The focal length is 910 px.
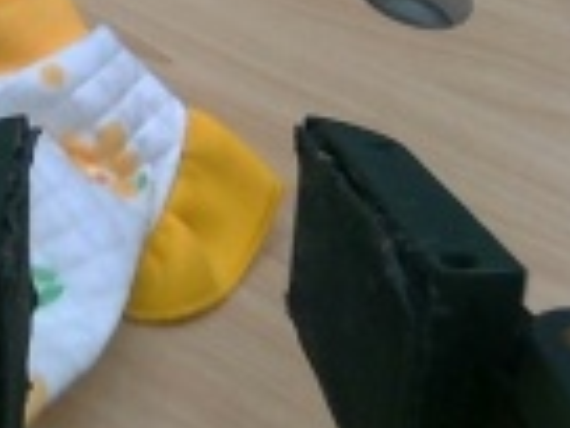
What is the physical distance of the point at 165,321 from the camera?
0.26 metres

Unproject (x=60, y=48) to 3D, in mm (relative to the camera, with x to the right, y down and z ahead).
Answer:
(-63, -47, 249)

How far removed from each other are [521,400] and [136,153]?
0.19 meters

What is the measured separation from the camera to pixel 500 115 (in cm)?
34.8

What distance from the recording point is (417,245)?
80mm

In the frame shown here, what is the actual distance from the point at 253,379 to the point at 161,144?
2.77 inches

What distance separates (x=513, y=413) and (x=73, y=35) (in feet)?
0.67

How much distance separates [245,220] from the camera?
27.2 cm

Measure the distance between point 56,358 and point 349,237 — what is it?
0.442ft

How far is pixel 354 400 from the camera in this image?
0.299 feet

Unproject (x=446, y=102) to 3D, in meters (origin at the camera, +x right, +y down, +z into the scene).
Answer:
(0.056, -0.041, 0.345)

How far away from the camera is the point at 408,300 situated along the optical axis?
8.0 cm

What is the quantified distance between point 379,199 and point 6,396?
38 millimetres

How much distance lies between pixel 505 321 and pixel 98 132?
188 millimetres

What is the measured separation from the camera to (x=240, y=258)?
0.885 ft

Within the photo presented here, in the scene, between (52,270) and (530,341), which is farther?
(52,270)

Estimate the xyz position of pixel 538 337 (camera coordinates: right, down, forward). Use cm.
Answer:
(1.8, 0.9, 7.5)

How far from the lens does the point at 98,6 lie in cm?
33.0

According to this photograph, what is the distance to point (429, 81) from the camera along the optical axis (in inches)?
13.81
